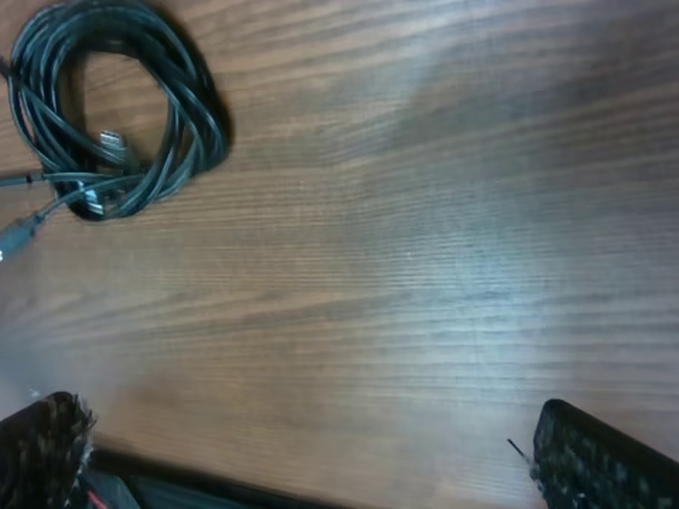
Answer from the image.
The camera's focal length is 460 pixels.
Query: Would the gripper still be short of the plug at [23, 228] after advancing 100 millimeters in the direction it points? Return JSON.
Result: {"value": true}
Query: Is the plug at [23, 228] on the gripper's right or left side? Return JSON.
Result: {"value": "left"}
